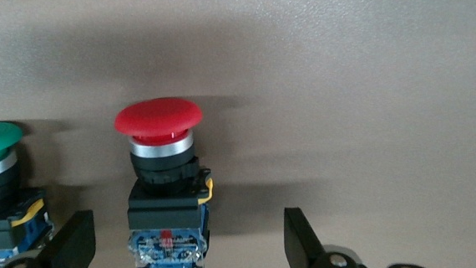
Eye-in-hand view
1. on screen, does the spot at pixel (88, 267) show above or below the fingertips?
below
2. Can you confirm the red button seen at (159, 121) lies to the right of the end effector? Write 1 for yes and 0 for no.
0
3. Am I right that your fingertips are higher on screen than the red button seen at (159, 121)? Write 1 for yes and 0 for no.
0
